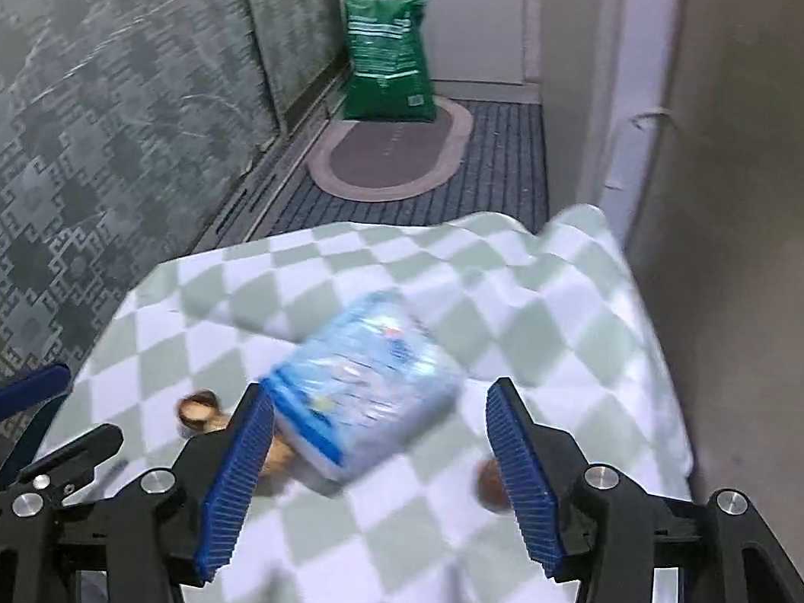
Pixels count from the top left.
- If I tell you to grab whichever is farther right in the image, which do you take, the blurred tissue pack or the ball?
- the ball
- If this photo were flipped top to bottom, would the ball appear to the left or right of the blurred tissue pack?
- right
